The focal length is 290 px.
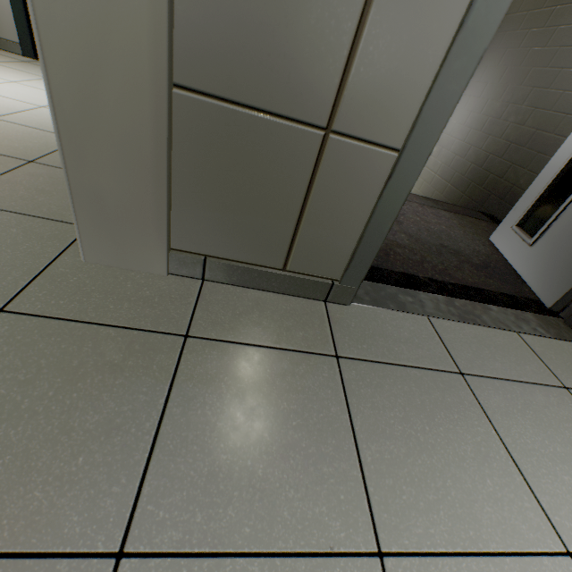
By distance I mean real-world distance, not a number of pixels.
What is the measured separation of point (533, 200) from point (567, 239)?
20.3 inches

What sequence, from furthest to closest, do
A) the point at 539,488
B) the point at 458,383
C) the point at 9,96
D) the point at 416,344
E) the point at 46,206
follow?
the point at 9,96, the point at 46,206, the point at 416,344, the point at 458,383, the point at 539,488

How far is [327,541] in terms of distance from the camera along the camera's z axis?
23.1 inches

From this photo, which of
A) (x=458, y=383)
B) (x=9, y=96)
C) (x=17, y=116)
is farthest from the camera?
(x=9, y=96)

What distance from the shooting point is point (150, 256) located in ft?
3.34

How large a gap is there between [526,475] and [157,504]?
38.7 inches

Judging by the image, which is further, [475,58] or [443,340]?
[443,340]

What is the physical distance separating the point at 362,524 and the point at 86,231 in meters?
1.13

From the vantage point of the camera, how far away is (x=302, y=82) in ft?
2.44

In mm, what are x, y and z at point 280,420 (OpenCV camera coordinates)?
(-15, 356, 757)

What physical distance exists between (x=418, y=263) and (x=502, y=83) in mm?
3300

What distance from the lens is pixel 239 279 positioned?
1111 millimetres

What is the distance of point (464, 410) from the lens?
942 mm

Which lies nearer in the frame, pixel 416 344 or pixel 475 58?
pixel 475 58

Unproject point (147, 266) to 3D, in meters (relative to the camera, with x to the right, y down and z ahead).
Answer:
(-0.50, -0.07, 1.04)

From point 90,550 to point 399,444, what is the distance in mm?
717

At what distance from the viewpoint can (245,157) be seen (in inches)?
33.5

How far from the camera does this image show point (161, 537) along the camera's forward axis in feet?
1.73

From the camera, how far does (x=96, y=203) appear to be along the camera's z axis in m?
0.89

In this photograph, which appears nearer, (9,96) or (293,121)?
(293,121)

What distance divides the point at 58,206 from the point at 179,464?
47.8 inches

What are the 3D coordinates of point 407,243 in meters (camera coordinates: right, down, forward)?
(0.81, -0.29, 1.92)

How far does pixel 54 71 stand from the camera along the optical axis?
69 centimetres
